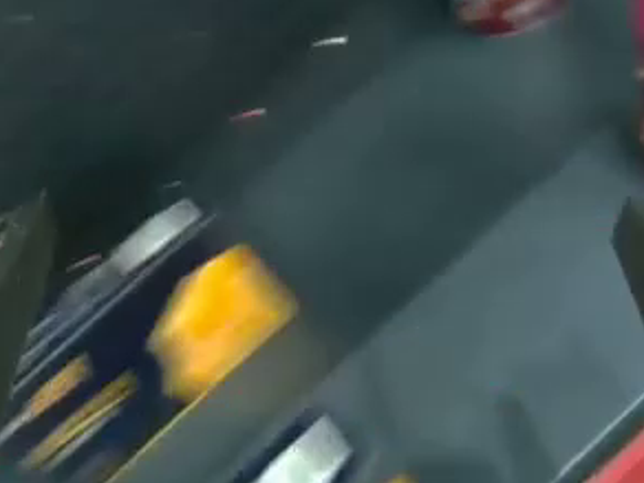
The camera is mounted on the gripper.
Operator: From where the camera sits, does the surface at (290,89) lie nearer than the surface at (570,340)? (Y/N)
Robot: N.
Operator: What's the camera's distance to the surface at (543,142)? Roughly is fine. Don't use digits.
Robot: Forty-two centimetres.
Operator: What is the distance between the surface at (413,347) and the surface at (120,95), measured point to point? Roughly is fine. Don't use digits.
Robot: Twenty-one centimetres.
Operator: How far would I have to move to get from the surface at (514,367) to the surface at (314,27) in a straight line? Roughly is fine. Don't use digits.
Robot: Twenty-three centimetres.
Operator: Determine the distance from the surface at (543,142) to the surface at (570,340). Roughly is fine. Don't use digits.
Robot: Thirteen centimetres.
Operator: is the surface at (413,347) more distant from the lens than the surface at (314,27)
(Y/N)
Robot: N.
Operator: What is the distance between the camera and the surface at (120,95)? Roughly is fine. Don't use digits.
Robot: Thirty-nine centimetres.
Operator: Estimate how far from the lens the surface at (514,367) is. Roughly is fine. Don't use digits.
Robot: Thirty-six centimetres.
